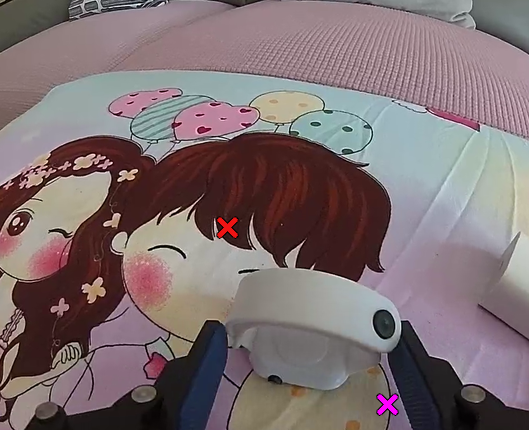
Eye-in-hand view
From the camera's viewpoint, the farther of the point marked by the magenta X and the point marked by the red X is the point marked by the red X.
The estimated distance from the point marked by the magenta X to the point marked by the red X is eleven centimetres.
